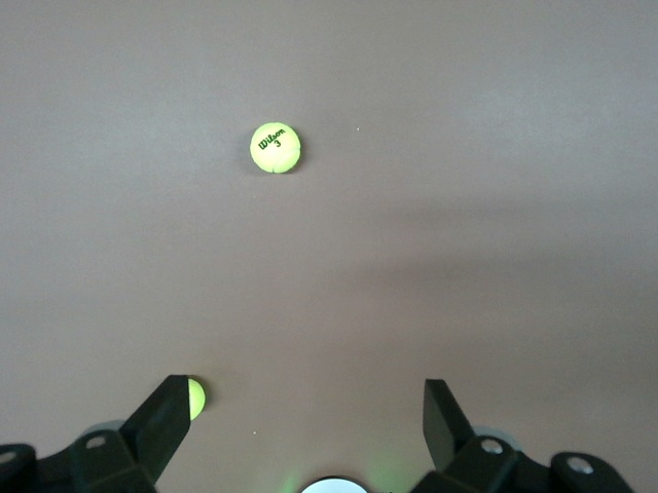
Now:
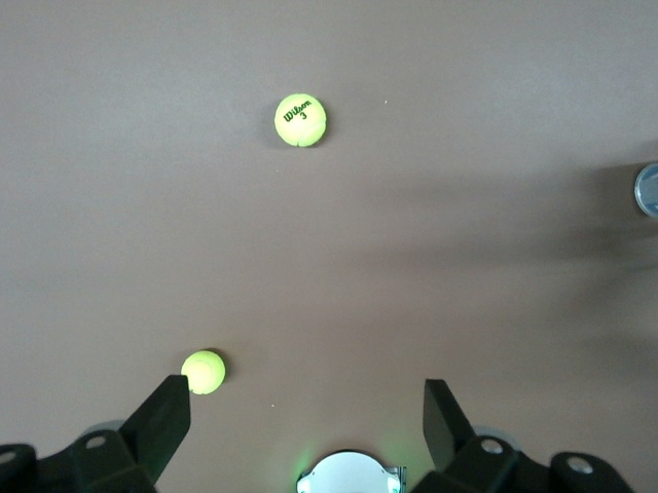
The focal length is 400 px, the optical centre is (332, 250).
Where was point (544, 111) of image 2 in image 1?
[509, 135]
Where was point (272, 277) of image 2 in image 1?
[252, 302]
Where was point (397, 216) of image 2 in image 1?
[373, 238]
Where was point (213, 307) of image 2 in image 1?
[192, 333]
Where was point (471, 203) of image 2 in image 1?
[444, 224]
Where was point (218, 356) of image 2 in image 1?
[198, 383]
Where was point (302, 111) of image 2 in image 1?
[276, 139]
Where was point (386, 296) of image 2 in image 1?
[365, 317]
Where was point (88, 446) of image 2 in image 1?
on the gripper
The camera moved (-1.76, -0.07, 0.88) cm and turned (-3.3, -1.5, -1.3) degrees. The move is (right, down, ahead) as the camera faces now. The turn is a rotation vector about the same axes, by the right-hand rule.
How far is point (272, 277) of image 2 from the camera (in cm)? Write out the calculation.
In image 1: (252, 302)
Lens distortion: small
With the camera's turn undone = (252, 302) rotated by (3.3, 1.5, 1.3) degrees = (262, 277)
Shift in x = 262 - 272 = -10 px
Pixels from centre = 262 - 332 = -70 px
Depth = (focal length * move right - pixels from centre * move ahead) / shift = (400 * (-1.76) - (-70) * 0.88) / (-10) = (-704 - (-61.6)) / (-10) = -642.4 / (-10) = 64.2 cm
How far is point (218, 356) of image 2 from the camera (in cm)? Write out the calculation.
In image 1: (198, 383)
Lens distortion: small
With the camera's turn undone = (198, 383) rotated by (3.3, 1.5, 1.3) degrees = (209, 354)
Shift in x = 209 - 218 = -9 px, too small to triangulate
Depth ~ 65.6 cm
